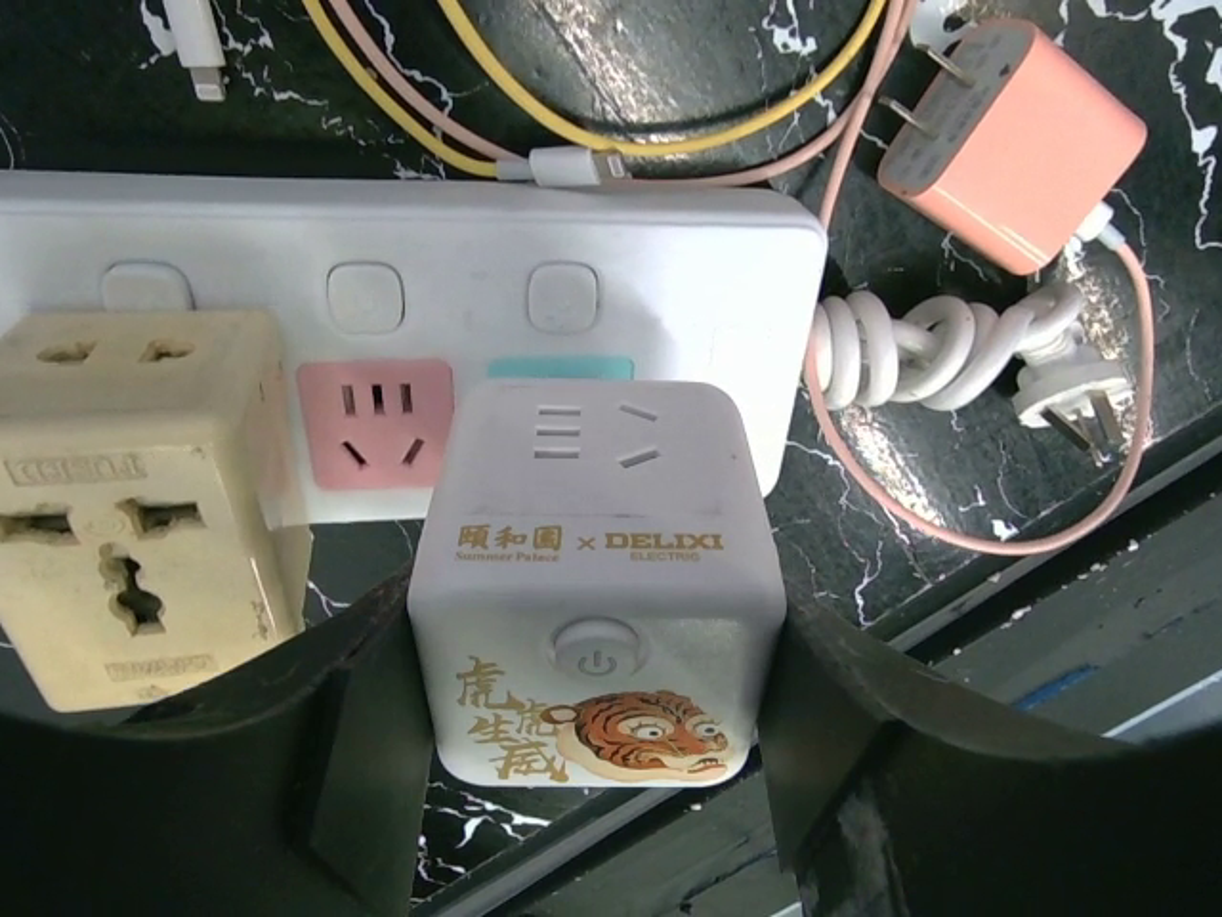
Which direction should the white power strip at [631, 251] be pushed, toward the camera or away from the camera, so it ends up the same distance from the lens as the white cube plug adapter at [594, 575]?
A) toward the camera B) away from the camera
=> A
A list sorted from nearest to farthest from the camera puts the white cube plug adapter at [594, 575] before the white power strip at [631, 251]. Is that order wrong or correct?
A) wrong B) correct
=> B
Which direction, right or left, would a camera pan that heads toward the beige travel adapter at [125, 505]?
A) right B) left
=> B
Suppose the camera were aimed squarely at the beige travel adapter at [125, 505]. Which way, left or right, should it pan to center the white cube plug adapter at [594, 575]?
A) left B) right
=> B
